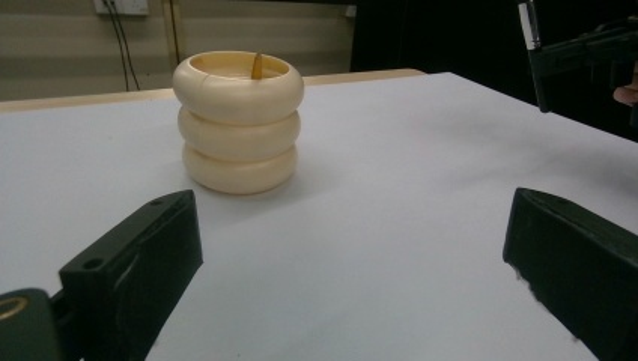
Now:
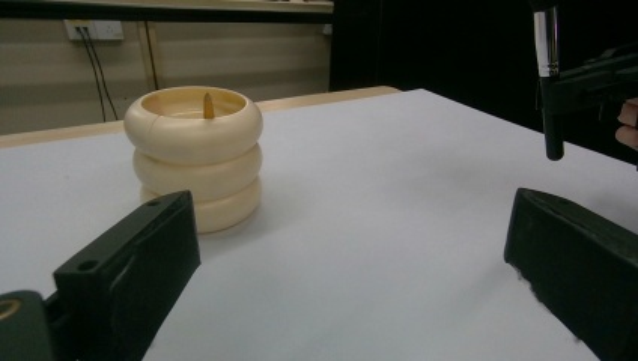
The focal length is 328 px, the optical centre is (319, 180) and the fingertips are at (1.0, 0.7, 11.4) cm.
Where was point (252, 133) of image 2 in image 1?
[294, 97]
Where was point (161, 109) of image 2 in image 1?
[205, 71]
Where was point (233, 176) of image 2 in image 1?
[274, 140]
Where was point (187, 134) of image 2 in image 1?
[235, 93]
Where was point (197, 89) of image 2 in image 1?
[239, 54]
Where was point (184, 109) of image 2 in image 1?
[226, 73]
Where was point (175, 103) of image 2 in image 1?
[217, 67]
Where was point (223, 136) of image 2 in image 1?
[268, 97]
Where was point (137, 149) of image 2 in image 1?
[184, 107]
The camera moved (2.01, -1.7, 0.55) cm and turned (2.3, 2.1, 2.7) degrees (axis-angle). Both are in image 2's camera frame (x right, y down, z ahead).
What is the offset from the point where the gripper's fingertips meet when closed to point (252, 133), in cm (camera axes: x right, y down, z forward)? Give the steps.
Match in image 1: (294, 97)
Lens distortion: small
Corrected for the turn = (294, 97) rotated by (-2.3, -2.1, -2.7) degrees = (279, 112)
Parallax in x = 279 - 252 = 27 px
Pixels from centre = 279 - 319 = -40 px
Depth = (focal length · move right - pixels from centre · move ahead) / parallax = (328 · 2.01 - (-40) · 0.55) / 27 = (659.28 - (-22)) / 27 = 681.28 / 27 = 25.2 cm
Right of the camera = (x - centre x) · depth / focal length = (252 - 319) · 25.2 / 328 = -5.1 cm
Down from the camera = (y - centre y) · depth / focal length = (133 - 180) · 25.2 / 328 = -3.6 cm
Offset = (right, down, depth) - fingertips = (-5.1, -3.6, 25.2) - (1.0, 0.7, 11.4) = (-6.1, -4.3, 13.8) cm
Is that point where the fingertips would close? no
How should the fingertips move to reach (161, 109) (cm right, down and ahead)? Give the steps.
Match in image 1: (205, 71)
Lens distortion: small
Corrected for the turn = (205, 71) rotated by (-2.3, -2.1, -2.7) degrees = (188, 90)
Parallax in x = 188 - 161 = 27 px
Pixels from centre = 188 - 319 = -131 px
Depth = (focal length · move right - pixels from centre · move ahead) / parallax = (328 · 2.01 - (-131) · 0.55) / 27 = (659.28 - (-72.05)) / 27 = 731.33 / 27 = 27.1 cm
Right of the camera = (x - centre x) · depth / focal length = (161 - 319) · 27.1 / 328 = -13.1 cm
Down from the camera = (y - centre y) · depth / focal length = (109 - 180) · 27.1 / 328 = -5.9 cm
Offset = (right, down, depth) - fingertips = (-13.1, -5.9, 27.1) - (1.0, 0.7, 11.4) = (-14.1, -6.6, 15.7) cm
Is that point where the fingertips would close? no
